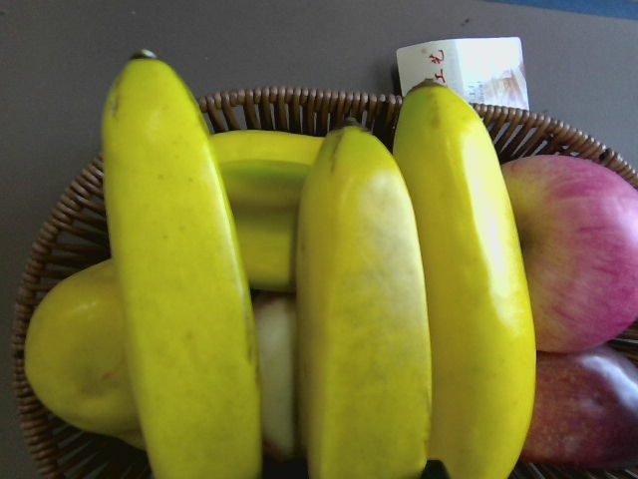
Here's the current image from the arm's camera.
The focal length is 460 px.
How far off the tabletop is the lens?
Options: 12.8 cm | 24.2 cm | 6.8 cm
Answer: 24.2 cm
